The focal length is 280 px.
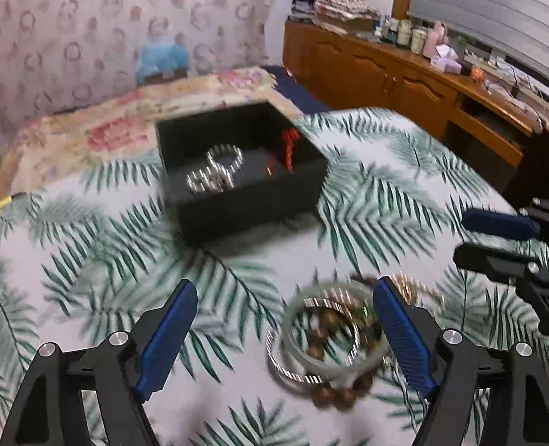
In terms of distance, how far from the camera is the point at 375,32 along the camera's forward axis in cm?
137.8

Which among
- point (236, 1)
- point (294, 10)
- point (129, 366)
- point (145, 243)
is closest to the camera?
point (129, 366)

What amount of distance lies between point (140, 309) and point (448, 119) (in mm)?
1348

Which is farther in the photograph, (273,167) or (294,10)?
(294,10)

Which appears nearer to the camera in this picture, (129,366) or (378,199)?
(129,366)

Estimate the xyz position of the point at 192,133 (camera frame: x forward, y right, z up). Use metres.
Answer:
(0.275, -0.089, 0.095)

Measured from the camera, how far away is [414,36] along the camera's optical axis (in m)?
1.219

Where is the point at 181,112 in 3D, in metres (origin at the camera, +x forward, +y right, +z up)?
(1.003, -0.380, 0.438)

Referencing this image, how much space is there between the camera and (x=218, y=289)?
0.201 metres

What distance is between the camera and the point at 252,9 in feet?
5.207

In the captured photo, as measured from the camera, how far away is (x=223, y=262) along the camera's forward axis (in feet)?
0.711

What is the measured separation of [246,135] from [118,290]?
8.51 inches

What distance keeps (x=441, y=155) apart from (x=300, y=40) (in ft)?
6.205

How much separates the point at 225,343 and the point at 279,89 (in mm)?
1251

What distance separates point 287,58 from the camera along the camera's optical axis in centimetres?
198.7

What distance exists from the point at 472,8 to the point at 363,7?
71.5cm

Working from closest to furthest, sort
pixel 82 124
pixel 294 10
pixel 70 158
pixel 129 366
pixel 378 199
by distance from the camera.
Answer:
pixel 129 366, pixel 378 199, pixel 70 158, pixel 82 124, pixel 294 10

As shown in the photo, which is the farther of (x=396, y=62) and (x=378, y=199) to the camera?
(x=396, y=62)

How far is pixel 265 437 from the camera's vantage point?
13.2 cm

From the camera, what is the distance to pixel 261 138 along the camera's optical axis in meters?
0.316

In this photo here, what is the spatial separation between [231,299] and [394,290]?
0.418 feet

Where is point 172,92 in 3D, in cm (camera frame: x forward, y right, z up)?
(112.8, -48.4, 60.4)

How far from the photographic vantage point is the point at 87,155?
0.791 meters
